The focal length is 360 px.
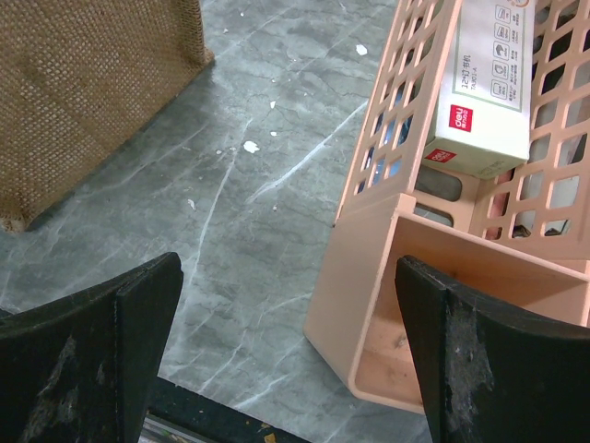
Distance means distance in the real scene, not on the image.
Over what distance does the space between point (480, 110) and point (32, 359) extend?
203 mm

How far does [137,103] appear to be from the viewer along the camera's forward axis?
0.184 metres

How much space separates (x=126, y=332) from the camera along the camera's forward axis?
3.88 inches

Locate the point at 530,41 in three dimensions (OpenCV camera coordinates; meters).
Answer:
(0.128, -0.099, 0.201)

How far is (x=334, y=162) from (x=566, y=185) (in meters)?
0.115

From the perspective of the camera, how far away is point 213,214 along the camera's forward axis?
0.657 feet

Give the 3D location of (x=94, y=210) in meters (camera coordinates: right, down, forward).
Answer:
(-0.110, -0.004, 0.190)

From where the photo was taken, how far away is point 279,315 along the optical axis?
201 mm

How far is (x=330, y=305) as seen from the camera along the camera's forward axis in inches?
6.46

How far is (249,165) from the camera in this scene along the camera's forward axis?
0.207 meters

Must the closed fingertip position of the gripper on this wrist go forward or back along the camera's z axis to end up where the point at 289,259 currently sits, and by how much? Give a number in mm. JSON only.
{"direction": "forward", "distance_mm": 56}

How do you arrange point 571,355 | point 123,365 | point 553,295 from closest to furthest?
1. point 571,355
2. point 123,365
3. point 553,295

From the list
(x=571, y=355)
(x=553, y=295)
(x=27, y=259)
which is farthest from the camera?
(x=27, y=259)

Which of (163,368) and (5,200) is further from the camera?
(163,368)

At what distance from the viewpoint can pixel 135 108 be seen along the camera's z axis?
18.5 cm

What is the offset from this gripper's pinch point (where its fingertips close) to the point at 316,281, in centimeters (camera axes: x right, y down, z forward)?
(1.1, 1.8, 5.7)

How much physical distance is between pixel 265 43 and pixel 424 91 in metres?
0.117

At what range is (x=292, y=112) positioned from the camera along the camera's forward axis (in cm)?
21.5

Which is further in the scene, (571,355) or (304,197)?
(304,197)

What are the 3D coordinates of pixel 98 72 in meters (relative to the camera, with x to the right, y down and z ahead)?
(-0.086, -0.062, 0.151)

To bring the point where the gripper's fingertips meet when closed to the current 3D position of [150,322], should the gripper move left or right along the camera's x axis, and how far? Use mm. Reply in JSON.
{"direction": "left", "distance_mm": 46}

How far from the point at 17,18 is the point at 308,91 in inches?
5.55

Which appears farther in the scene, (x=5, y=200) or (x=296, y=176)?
(x=296, y=176)

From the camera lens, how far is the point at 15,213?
0.552 ft

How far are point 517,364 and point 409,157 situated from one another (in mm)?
81

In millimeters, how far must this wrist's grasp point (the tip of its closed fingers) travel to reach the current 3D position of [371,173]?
60

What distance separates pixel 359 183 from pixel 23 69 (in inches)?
5.87
